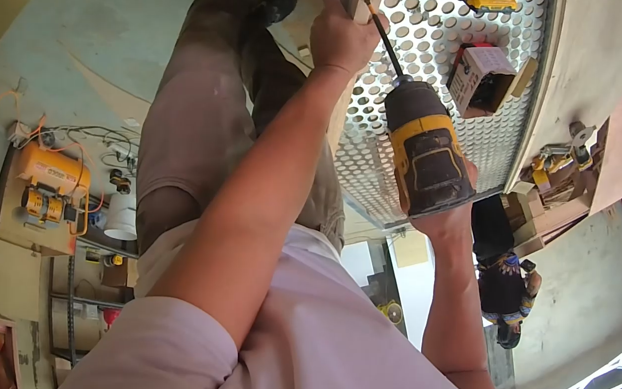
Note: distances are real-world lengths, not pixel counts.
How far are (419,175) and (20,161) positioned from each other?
75.90 inches

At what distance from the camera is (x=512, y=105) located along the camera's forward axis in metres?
0.66

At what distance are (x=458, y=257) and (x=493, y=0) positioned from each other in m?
0.34

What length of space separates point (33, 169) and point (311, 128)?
1741mm

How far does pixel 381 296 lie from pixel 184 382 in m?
4.77

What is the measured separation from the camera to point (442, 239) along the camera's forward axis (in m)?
0.30

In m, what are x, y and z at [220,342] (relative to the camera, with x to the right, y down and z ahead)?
(-0.055, 0.095, 0.170)

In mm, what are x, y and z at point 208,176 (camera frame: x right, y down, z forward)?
(-133, -21, 382)

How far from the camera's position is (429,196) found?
22.1cm

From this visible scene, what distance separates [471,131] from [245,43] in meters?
0.68

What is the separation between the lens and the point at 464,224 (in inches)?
11.67

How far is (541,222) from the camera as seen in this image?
5.135 feet

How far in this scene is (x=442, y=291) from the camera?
1.063 feet

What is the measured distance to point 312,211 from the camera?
49.5 centimetres

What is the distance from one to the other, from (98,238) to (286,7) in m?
2.58

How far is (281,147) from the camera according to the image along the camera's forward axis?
0.31 meters

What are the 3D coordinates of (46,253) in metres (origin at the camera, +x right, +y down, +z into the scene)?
(-2.186, 0.605, 1.822)

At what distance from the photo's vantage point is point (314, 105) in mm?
343
